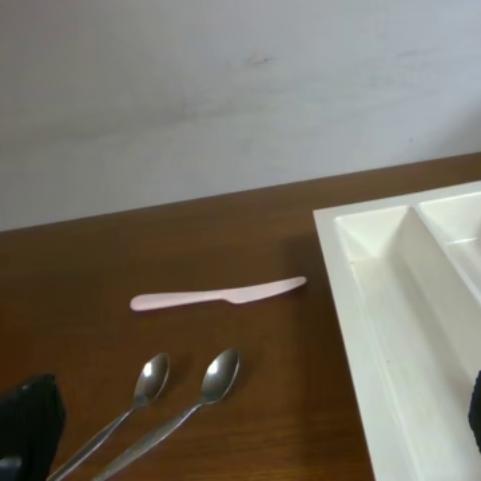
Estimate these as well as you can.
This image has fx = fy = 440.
> In the image, going from the spoon located at (154,373) to the pale plastic knife located at (246,294), is the direction up or down?
up
> Please indicate whether the gripper jaws are to the right or left of the spoon located at (154,373) in the image.
right
> Which sideways move, left or right, gets the gripper away from the pale plastic knife located at (246,294)?
right
